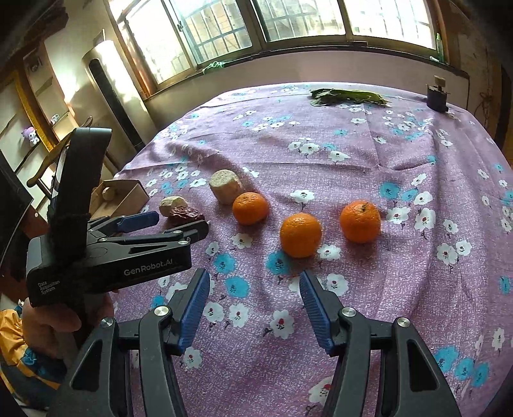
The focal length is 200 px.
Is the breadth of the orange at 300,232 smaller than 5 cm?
yes

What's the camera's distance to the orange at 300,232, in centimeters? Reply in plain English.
The camera is separated from the orange at 300,232 by 14.6 cm.

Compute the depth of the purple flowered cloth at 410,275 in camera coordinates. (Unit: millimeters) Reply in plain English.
From the viewpoint of this photo, the purple flowered cloth at 410,275 is 103 mm away.

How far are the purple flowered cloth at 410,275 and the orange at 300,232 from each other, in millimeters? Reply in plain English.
The vector from the purple flowered cloth at 410,275 to the orange at 300,232 has a length of 93 mm.

